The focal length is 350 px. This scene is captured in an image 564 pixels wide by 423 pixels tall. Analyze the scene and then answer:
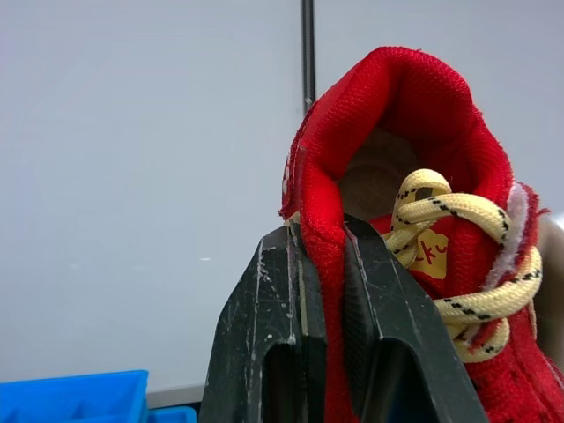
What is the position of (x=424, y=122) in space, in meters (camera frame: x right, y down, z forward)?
(0.036, -0.022, 0.089)

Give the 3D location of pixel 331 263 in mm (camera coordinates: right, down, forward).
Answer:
(10, 11, 72)

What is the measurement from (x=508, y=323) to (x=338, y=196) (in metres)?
0.05

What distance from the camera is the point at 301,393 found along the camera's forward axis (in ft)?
0.20

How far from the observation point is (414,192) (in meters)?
0.09

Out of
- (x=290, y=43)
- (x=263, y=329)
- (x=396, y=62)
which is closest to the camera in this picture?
(x=263, y=329)

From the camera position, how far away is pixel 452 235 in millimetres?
77

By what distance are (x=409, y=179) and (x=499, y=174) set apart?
0.068 feet

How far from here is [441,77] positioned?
0.08 m

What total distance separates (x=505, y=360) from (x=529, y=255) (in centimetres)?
2.7

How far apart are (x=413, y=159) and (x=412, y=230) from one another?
3.1cm

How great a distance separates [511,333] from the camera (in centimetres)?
8.0

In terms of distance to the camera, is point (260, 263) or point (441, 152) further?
point (441, 152)

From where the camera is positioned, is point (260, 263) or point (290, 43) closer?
point (260, 263)

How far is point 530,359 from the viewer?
83 mm

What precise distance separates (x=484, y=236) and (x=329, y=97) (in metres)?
0.05

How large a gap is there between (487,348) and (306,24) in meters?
0.80

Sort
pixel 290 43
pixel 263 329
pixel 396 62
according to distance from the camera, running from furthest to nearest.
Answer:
pixel 290 43 → pixel 396 62 → pixel 263 329

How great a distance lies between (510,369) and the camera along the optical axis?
3.10 inches

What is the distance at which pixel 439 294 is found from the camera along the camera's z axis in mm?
81

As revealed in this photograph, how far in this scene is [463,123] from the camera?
85 mm

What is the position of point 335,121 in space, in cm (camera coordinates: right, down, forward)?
(1.2, -2.0, 8.0)
